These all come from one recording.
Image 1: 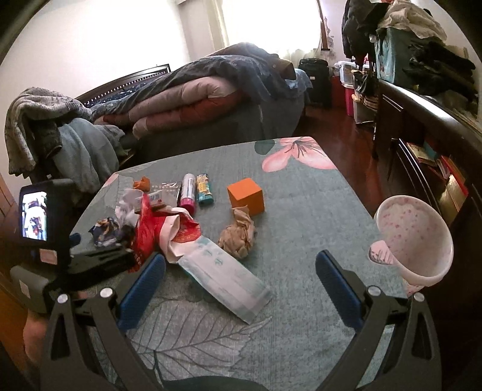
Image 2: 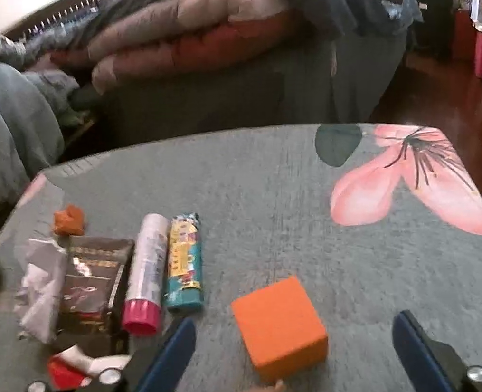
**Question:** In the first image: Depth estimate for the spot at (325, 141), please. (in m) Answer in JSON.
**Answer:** {"result_m": 1.516}

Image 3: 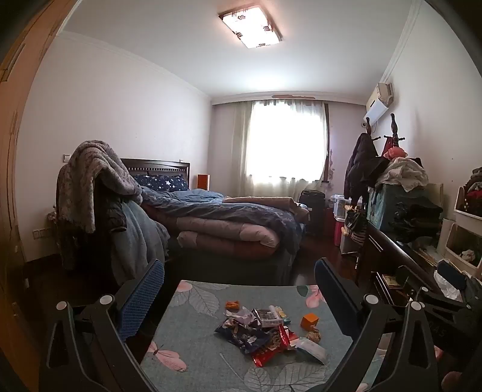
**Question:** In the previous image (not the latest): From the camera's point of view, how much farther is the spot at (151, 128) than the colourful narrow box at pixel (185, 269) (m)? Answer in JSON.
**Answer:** {"result_m": 0.494}

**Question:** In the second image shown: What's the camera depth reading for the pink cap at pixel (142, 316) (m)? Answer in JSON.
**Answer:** {"result_m": 0.152}

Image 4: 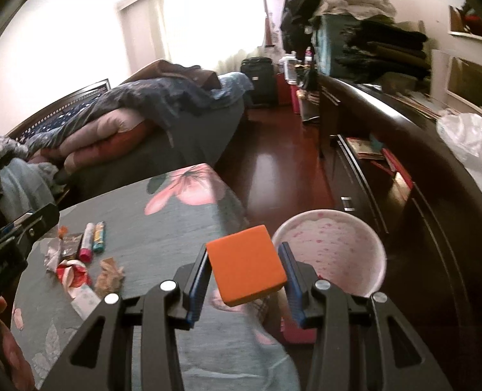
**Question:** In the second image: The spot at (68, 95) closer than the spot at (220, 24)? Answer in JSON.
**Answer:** {"result": false}

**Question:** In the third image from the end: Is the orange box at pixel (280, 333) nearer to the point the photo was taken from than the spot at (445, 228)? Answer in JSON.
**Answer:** {"result": true}

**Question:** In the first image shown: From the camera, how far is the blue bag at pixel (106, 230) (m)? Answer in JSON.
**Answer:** {"result_m": 0.245}

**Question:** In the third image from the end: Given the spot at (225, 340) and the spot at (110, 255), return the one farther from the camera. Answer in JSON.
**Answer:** {"result": "spot at (110, 255)"}

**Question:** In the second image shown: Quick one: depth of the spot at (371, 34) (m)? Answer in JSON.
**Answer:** {"result_m": 0.712}

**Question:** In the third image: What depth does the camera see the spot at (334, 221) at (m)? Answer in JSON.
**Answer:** {"result_m": 2.755}

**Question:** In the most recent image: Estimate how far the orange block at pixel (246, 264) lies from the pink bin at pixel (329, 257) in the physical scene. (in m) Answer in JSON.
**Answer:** {"result_m": 0.443}

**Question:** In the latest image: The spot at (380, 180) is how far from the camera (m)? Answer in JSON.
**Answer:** {"result_m": 0.532}

